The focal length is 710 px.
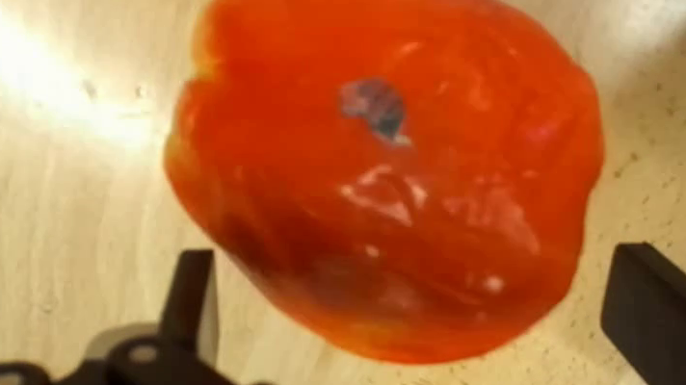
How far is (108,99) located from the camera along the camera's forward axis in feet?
0.58

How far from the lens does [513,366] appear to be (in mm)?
238

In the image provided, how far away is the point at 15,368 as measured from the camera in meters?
0.10

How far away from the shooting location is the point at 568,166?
128 mm

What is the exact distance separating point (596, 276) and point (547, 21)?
86 mm

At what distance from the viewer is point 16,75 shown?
0.17 meters

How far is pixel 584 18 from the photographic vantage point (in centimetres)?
17.7

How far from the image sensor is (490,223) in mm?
122

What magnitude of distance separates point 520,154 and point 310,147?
36mm

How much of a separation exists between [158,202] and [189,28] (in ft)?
0.16

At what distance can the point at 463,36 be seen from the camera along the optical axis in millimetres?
128

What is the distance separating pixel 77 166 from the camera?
0.607 ft

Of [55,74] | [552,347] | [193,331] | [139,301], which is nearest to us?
[193,331]

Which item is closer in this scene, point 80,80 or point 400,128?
point 400,128

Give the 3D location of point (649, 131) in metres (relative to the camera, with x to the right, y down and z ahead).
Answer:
(0.082, -0.016, 0.195)

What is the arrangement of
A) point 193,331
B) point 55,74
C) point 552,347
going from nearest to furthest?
point 193,331 → point 55,74 → point 552,347

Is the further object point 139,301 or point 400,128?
point 139,301

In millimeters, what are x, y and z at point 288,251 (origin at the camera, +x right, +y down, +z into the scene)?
(-10, 11, 126)

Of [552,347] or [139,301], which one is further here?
[552,347]

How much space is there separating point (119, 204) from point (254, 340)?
0.06m

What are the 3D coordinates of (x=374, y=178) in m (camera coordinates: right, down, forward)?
(0.005, -0.002, 0.121)

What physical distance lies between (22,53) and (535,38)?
0.12 meters
